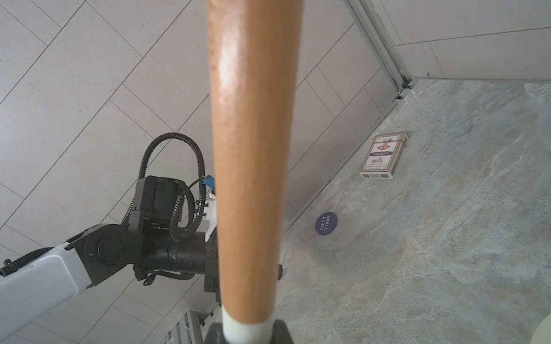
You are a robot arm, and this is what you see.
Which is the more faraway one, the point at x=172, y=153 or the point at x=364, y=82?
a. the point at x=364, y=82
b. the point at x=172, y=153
a.
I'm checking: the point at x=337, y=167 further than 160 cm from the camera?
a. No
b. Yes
a.
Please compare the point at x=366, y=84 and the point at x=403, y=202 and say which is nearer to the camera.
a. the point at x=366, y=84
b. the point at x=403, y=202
b.
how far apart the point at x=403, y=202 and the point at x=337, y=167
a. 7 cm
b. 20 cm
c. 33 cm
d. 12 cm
b.
